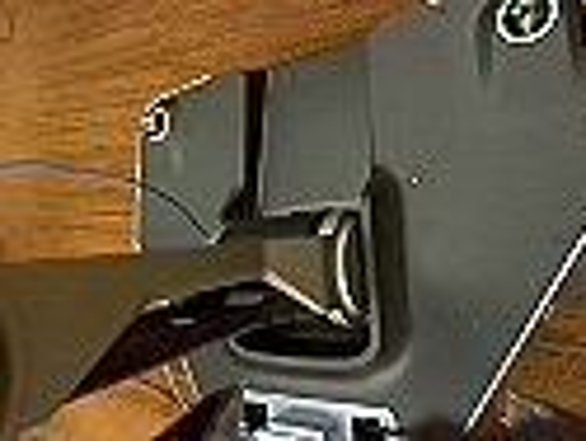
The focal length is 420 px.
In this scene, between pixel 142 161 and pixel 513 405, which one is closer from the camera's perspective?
pixel 513 405

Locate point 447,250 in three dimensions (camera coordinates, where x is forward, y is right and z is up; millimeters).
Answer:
(432, 161, -32)

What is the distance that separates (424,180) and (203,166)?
0.338 m

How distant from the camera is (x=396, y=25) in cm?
49.5

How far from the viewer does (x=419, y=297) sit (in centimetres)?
43.9

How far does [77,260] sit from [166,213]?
1.515ft

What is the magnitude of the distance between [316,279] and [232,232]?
0.431 ft

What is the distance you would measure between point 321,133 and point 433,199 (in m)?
0.201

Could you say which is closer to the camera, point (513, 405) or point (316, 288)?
point (513, 405)

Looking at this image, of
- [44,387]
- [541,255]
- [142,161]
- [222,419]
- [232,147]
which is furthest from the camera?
[142,161]

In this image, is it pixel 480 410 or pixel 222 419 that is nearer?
pixel 222 419

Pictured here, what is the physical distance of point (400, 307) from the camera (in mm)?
445

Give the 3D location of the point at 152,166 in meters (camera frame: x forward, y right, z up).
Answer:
(0.711, -0.230, 0.089)

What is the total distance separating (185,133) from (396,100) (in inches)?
13.66

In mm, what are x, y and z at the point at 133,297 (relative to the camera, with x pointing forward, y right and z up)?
(250, -91, -45)

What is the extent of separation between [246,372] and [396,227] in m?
0.278

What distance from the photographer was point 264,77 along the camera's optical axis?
2.143ft

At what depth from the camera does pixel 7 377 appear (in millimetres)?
186

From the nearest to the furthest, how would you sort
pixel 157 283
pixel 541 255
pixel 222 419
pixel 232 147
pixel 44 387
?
1. pixel 222 419
2. pixel 44 387
3. pixel 157 283
4. pixel 541 255
5. pixel 232 147

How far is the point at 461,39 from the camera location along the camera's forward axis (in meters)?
0.451

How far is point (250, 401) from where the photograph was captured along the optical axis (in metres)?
0.555

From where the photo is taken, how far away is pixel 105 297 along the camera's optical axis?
0.235m

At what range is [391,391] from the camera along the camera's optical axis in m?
0.445
